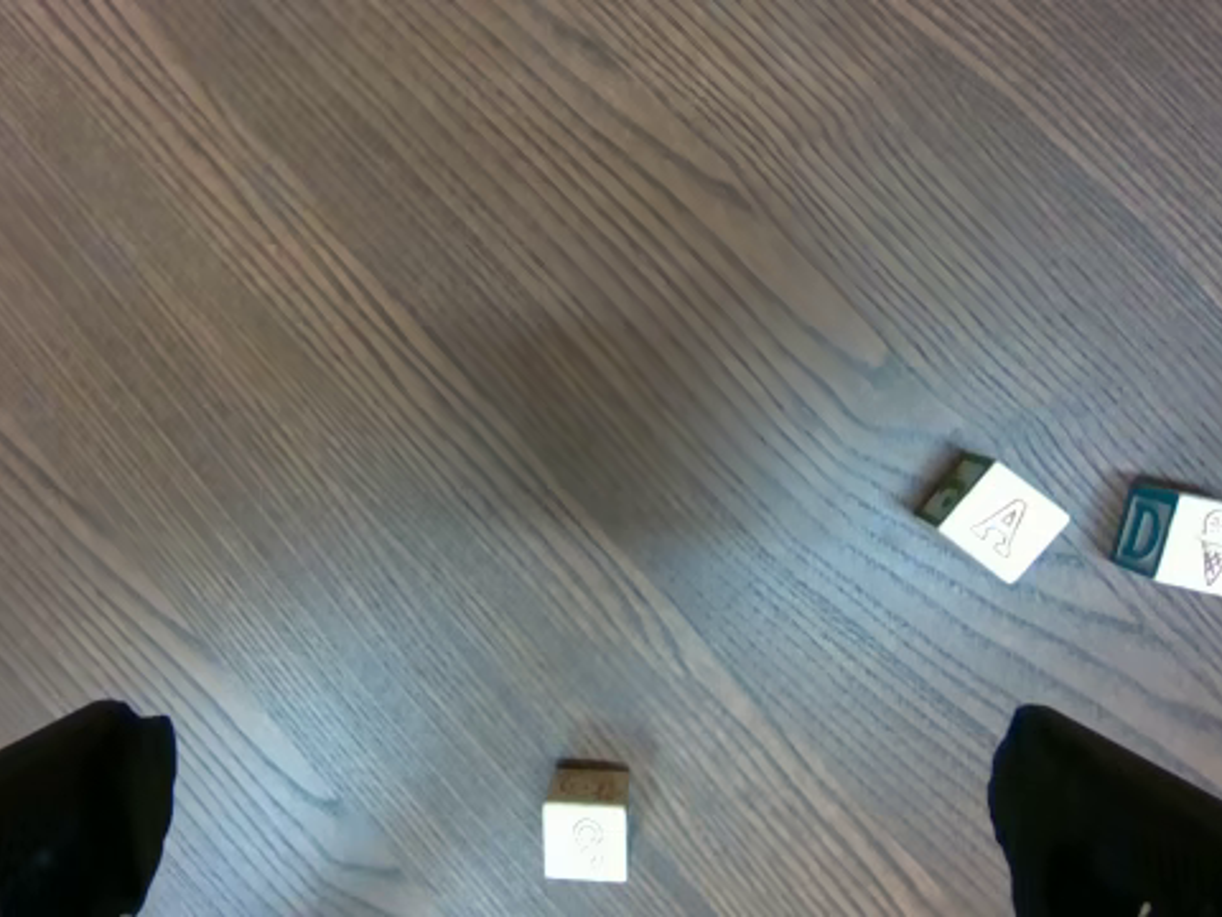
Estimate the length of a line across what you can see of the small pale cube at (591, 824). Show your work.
Actual span ≈ 3.1 cm
Endpoints: (543, 824), (627, 824)
Apparent span = 627 - 543 = 84 px
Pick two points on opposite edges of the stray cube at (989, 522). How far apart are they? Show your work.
Actual span ≈ 2.9 cm
Endpoints: (968, 550), (1022, 479)
Apparent span = sqrt((1022 - 968)^2 + (550 - 479)^2) = 89 px
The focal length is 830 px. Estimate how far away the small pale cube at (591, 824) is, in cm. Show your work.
Depth = focal length * actual span / apparent span = 830 * 3.1 / 84 = 30.6 cm
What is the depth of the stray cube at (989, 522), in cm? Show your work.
Depth = focal length * actual span / apparent span = 830 * 2.9 / 89 = 27.0 cm
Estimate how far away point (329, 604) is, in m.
0.343
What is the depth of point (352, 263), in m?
0.330
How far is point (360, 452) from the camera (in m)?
0.336
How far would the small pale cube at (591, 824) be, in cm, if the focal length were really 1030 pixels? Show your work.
Depth = focal length * actual span / apparent span = 1030 * 3.1 / 84 = 38.0 cm
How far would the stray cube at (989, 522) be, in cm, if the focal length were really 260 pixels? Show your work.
Depth = focal length * actual span / apparent span = 260 * 2.9 / 89 = 8.5 cm
